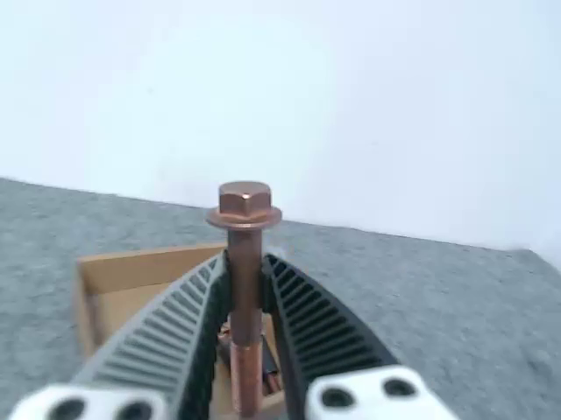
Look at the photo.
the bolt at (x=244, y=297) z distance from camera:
0.121m
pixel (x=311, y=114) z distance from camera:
0.498m
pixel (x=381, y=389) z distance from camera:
0.072m
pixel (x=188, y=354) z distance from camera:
0.083m
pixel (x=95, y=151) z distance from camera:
0.501m
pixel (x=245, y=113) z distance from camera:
0.488m
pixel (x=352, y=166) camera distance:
0.558m
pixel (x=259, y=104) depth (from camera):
0.482m
